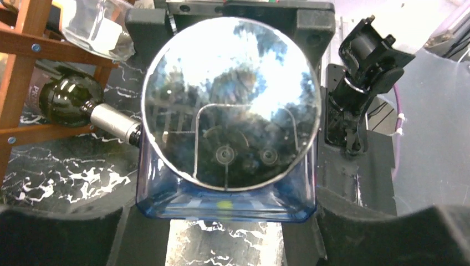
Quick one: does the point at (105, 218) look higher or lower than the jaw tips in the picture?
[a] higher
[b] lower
b
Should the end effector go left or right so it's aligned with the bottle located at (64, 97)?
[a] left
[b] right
a
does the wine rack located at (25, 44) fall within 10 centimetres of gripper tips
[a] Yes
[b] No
b
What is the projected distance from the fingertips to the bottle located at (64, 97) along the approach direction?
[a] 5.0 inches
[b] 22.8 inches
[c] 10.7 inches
a
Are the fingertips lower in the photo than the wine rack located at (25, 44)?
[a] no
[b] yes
b
